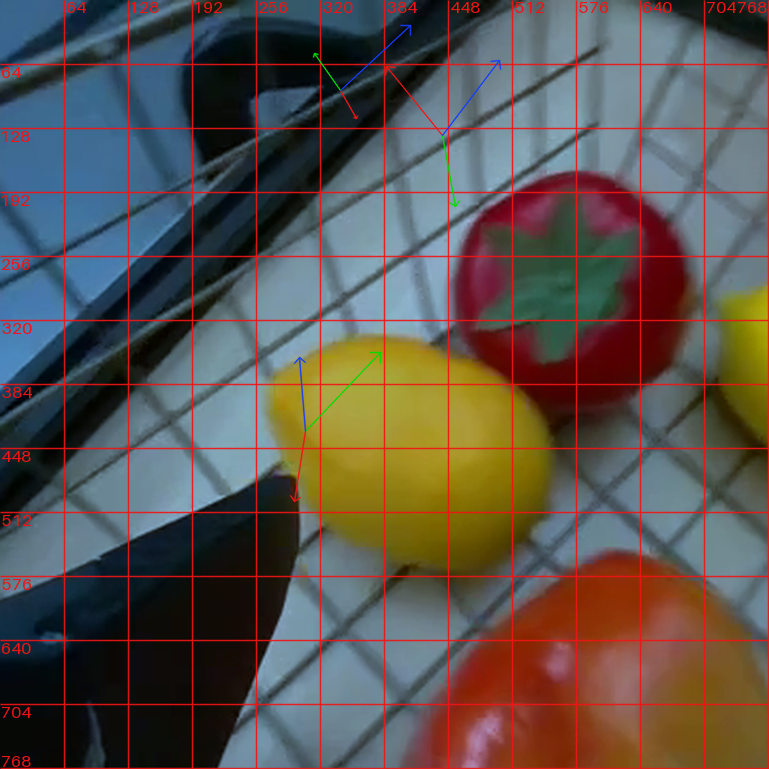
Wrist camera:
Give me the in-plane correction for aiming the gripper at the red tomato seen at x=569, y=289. right by 0.012 m, up by 0.018 m
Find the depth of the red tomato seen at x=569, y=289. 0.183 m
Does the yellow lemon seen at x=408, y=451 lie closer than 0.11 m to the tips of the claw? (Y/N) Y
